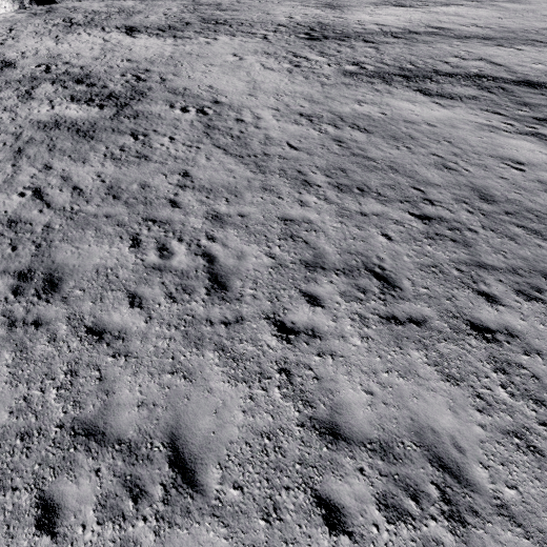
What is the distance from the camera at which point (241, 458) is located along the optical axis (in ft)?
17.8

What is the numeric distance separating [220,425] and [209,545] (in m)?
1.60

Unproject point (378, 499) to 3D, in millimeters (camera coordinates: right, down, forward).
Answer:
(1549, 3323, 4979)

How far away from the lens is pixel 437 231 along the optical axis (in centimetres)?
957

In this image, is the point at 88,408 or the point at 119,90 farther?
the point at 119,90

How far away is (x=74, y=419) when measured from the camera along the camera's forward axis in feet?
19.5

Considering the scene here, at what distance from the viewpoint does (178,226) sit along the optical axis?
32.8ft

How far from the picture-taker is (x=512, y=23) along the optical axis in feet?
113

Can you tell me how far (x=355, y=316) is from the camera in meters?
7.44

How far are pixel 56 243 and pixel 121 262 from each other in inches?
88.9

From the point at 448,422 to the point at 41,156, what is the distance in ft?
53.6

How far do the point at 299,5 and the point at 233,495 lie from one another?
199 ft

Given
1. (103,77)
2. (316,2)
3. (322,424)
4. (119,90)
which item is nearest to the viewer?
(322,424)

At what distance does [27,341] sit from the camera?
7154mm

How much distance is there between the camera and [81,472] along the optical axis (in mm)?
5342

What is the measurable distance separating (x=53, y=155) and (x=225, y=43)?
23038 millimetres

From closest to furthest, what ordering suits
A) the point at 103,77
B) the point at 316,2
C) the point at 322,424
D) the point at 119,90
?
the point at 322,424
the point at 119,90
the point at 103,77
the point at 316,2

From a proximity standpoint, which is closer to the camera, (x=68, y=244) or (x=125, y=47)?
(x=68, y=244)

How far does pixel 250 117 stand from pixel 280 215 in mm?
8592

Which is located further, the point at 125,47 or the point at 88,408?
the point at 125,47

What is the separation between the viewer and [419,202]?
10.7 metres

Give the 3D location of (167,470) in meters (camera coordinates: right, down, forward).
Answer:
(-1.64, 3.08, 5.33)

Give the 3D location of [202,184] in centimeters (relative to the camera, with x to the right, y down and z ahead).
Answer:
(-246, -311, 1176)
